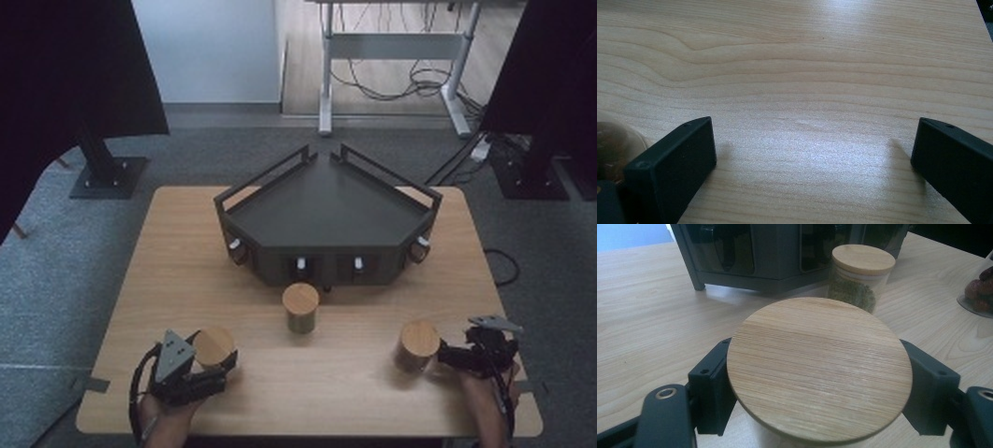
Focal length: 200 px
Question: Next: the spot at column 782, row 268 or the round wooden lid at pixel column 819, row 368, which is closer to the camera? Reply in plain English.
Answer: Should be the round wooden lid at pixel column 819, row 368.

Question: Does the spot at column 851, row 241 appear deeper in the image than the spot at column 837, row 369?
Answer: yes

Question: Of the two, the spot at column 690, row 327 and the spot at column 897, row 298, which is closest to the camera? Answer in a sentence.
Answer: It looks like the spot at column 690, row 327 is nearer.

